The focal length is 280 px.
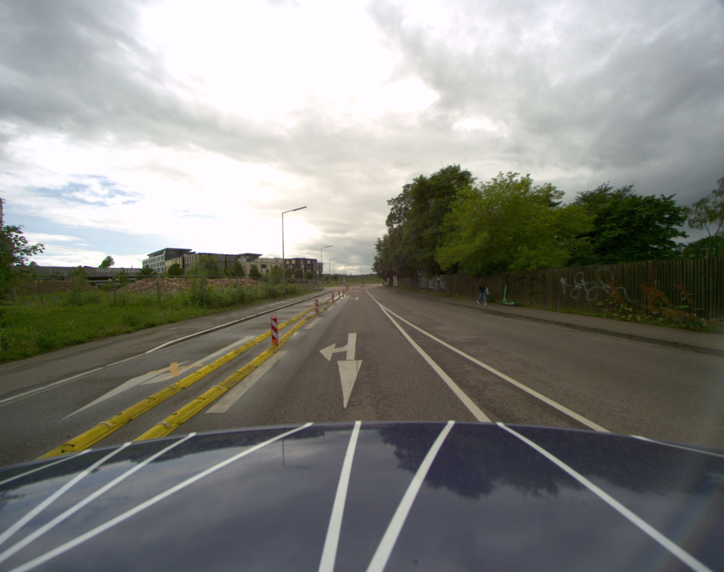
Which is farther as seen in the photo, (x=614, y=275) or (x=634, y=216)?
(x=634, y=216)

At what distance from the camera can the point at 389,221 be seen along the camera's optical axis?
123ft

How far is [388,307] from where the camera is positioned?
17685 mm

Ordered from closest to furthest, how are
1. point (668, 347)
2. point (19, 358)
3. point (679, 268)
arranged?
point (19, 358) < point (668, 347) < point (679, 268)

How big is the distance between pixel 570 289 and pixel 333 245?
1812 inches

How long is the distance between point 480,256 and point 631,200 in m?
51.0

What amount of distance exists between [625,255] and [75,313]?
6809 centimetres

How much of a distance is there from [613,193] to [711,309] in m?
59.8

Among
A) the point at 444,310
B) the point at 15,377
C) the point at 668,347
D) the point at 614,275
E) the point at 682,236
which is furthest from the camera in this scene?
the point at 682,236

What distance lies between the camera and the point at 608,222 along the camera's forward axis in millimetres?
48760

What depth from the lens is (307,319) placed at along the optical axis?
1180 cm

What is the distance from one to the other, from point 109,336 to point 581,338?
1403 centimetres

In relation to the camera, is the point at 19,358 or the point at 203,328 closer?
the point at 19,358

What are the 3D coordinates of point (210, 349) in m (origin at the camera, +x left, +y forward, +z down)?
(3.97, 7.19, 1.67)

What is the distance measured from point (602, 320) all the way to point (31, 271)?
22770mm

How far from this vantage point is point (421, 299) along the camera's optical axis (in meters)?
24.5

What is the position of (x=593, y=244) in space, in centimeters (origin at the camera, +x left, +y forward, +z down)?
(-4233, 5087, -756)

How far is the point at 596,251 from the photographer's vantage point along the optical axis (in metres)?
54.9

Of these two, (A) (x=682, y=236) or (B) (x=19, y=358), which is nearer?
(B) (x=19, y=358)

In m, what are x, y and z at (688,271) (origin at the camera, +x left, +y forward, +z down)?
(-9.64, 8.27, -0.44)

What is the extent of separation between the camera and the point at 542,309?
46.4 ft

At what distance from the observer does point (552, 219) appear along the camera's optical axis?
14.9 m

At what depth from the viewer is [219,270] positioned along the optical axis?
6704 cm
